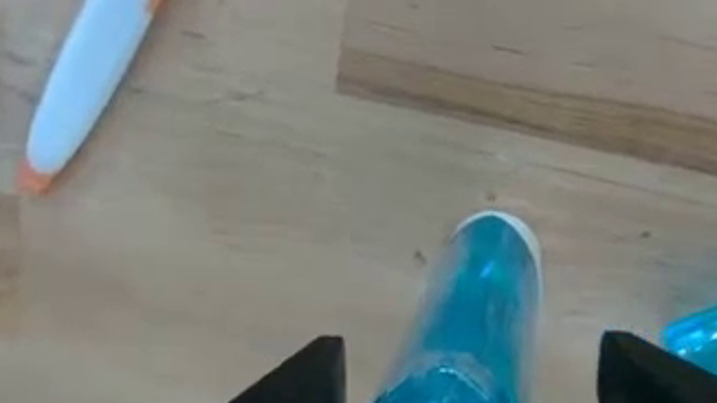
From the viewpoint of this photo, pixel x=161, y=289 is 0.191 m away.
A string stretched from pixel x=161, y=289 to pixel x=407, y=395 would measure 0.123 m.
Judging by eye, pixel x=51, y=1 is 0.178 m from the camera.
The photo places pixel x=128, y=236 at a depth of 0.190 m.
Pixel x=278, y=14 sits 0.165 m from the camera.
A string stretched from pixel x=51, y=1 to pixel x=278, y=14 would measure 0.056 m.
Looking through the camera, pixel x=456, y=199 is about 0.165 m away.
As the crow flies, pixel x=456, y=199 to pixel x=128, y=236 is 0.086 m.
